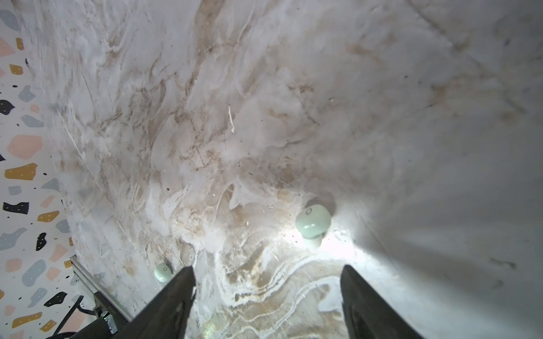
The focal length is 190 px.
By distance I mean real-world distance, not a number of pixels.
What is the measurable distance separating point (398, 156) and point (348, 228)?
1.78 inches

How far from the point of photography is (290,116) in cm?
11.7

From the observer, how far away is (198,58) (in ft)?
0.493

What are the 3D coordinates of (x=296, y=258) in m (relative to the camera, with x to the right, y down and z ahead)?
(0.020, 0.060, 0.133)

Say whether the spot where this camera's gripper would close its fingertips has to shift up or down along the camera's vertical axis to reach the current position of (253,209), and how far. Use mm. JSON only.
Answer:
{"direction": "up", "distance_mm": 20}

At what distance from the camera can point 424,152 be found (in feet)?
0.282

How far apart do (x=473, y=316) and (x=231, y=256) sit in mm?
152

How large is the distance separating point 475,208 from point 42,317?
925 millimetres

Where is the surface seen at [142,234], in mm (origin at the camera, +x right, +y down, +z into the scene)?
(-175, 87, 264)

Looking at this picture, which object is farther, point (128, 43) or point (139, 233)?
point (139, 233)

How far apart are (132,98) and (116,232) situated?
227 millimetres

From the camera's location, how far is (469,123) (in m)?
0.077

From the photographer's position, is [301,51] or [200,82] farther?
[200,82]

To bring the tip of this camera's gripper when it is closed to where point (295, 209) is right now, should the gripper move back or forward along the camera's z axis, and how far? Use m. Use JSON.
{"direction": "forward", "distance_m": 0.032}

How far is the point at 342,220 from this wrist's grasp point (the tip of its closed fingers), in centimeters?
5.3

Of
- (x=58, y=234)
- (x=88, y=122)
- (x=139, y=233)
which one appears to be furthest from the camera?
(x=58, y=234)

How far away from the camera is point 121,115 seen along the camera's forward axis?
23.6 centimetres

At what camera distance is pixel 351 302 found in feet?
0.271

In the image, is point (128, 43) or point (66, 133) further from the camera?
point (66, 133)

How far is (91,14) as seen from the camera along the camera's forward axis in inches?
9.24

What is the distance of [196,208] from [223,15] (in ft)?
0.495

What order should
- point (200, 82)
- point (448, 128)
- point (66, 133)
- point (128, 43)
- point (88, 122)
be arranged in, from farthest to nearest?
point (66, 133) > point (88, 122) > point (128, 43) > point (200, 82) > point (448, 128)

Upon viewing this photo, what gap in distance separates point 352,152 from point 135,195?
273mm

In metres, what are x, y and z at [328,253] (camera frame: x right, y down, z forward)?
(0.038, 0.051, 0.119)

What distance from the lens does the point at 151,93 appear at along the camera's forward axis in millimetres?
194

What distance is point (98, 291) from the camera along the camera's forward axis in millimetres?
445

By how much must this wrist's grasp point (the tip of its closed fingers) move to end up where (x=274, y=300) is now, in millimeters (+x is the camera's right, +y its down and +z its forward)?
(7, 49, 56)
